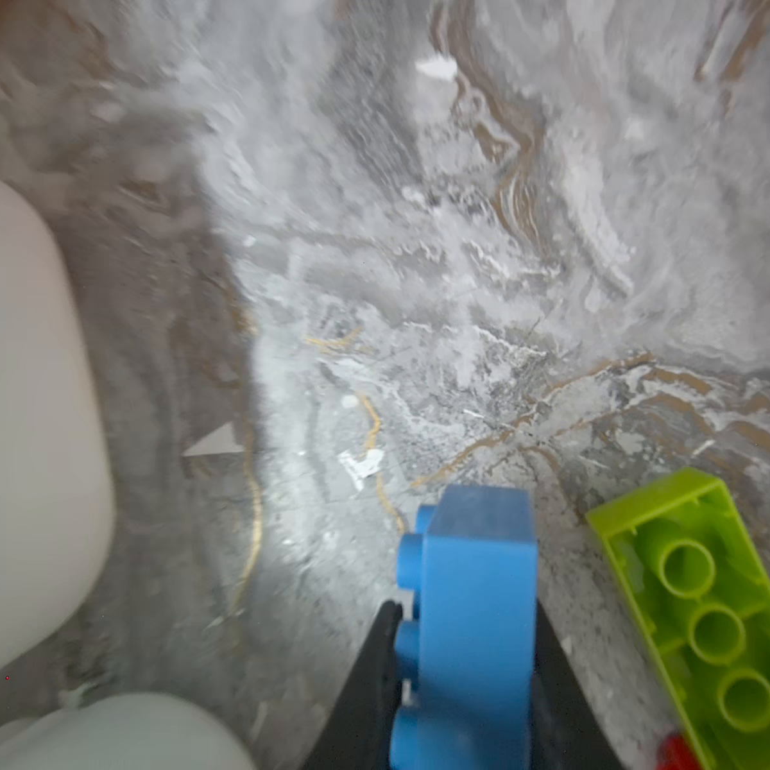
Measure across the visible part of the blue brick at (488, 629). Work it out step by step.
Physical size ≈ 2.4 cm
Edge pixels: (405, 627), (534, 631)
Apparent size = sqrt((534 - 405)^2 + (631 - 627)^2) = 129 px
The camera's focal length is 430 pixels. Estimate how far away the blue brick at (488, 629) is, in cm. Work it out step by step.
Depth = focal length * physical size / apparent size = 430 * 2.4 / 129 = 8.0 cm
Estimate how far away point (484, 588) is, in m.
0.073
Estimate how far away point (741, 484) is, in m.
0.125
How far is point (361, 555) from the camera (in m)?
0.134
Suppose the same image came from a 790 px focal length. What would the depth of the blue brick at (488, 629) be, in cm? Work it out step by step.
Depth = focal length * physical size / apparent size = 790 * 2.4 / 129 = 14.7 cm
